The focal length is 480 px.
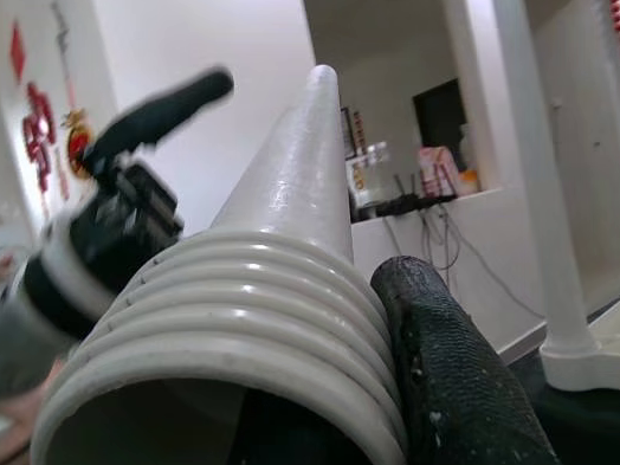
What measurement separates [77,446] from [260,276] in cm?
3.6

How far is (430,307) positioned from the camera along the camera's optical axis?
7.1 centimetres

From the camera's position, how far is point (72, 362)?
6.3cm

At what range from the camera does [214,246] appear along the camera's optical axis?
70 mm

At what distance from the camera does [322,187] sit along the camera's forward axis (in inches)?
4.23

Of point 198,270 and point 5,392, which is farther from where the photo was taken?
point 5,392

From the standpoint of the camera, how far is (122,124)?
0.216m

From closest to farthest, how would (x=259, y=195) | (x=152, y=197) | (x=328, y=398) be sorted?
(x=328, y=398)
(x=259, y=195)
(x=152, y=197)

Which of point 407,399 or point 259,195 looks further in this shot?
point 259,195

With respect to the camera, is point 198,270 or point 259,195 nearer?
point 198,270

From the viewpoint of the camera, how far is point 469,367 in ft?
0.201

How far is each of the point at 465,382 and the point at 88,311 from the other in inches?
8.65

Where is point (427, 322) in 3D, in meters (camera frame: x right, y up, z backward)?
(0.017, -0.013, -0.068)

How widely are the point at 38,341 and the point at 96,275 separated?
5.9 centimetres

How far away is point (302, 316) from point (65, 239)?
0.207m

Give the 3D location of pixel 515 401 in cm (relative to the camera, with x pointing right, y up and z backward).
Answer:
(2.6, -2.1, -6.0)

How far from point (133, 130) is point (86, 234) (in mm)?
57

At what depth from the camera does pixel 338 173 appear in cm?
12.8

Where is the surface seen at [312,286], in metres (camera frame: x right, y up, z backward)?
(0.001, -0.007, -0.064)

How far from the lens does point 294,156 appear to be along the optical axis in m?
0.118

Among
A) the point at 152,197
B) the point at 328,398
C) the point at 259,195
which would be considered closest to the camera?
the point at 328,398

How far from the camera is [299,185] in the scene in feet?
0.338
